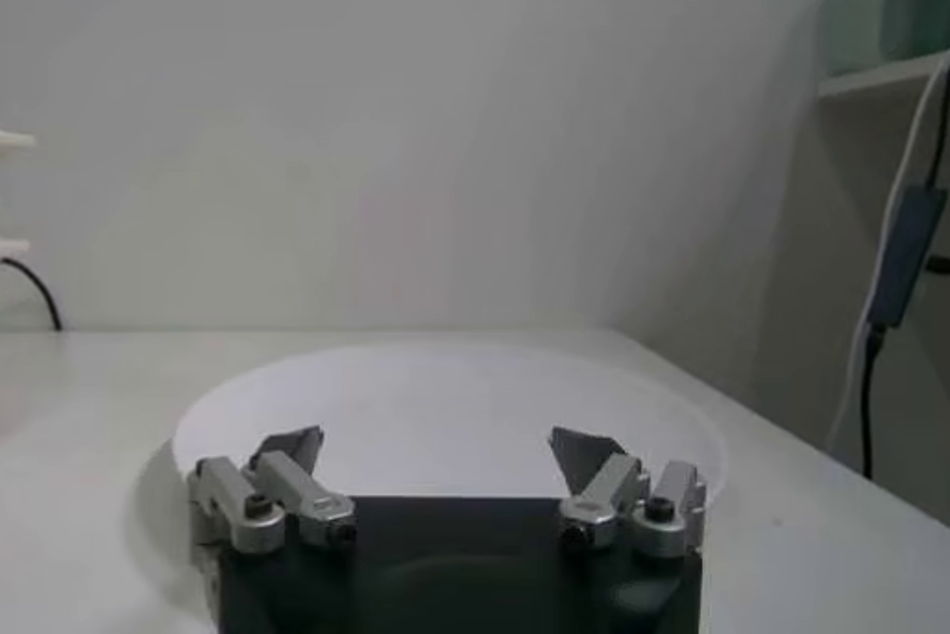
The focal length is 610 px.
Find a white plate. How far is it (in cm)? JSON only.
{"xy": [437, 414], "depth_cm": 43.5}
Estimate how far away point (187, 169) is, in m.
0.670
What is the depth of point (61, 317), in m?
0.689
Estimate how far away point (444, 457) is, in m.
0.370
